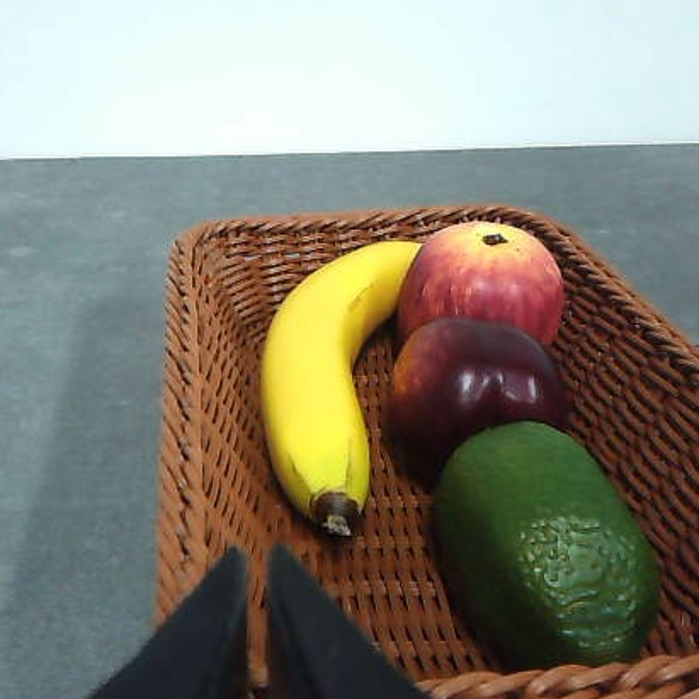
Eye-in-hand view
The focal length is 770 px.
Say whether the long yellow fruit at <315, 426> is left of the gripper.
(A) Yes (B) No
B
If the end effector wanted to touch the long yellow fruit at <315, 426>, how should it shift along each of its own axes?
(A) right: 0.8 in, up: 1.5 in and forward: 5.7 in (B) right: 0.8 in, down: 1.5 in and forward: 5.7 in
B
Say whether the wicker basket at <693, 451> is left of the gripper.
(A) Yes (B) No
B
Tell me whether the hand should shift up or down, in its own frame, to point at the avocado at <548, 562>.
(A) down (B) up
A
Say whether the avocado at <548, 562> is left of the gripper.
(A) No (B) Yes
A
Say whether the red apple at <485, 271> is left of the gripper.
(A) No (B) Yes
A
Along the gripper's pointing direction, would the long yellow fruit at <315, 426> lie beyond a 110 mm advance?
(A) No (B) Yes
B
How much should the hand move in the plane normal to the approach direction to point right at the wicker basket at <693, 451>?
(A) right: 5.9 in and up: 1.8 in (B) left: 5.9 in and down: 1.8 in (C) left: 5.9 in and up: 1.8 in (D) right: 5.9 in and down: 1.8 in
D
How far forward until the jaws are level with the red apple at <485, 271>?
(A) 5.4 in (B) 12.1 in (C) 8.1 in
C
